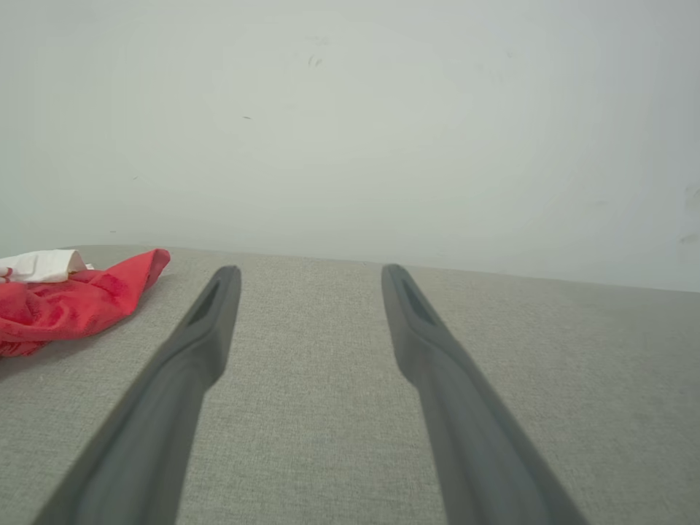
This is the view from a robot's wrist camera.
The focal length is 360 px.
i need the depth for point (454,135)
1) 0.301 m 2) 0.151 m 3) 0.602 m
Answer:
3
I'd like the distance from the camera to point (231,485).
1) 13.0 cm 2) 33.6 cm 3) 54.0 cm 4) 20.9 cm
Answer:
4
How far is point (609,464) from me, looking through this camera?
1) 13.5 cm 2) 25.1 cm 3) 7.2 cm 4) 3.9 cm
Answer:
2
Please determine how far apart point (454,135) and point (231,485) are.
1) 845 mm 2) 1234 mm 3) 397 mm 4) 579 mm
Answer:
4
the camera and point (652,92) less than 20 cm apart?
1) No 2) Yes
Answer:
1
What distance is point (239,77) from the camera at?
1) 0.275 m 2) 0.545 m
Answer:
2
